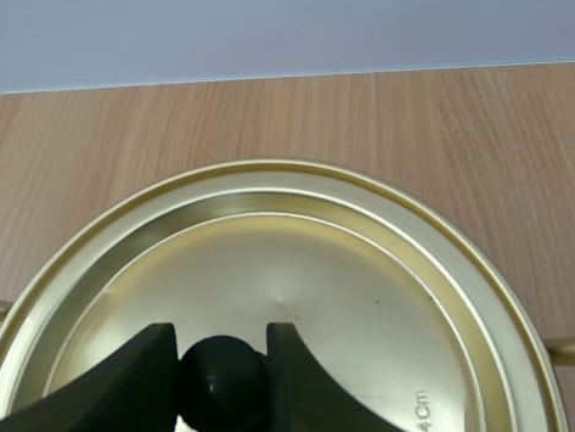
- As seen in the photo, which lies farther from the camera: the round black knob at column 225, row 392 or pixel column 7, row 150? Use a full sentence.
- When the round black knob at column 225, row 392 and pixel column 7, row 150 are compared by camera distance, the farther is pixel column 7, row 150.
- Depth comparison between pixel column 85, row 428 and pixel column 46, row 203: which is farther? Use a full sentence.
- Depth comparison of pixel column 85, row 428 and pixel column 46, row 203: the farther is pixel column 46, row 203.
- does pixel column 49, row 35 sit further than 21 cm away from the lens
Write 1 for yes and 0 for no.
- 1
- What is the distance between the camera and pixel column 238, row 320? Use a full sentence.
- From the look of it, pixel column 238, row 320 is 14.0 cm from the camera.
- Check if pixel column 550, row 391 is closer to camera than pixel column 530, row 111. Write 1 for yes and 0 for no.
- 1
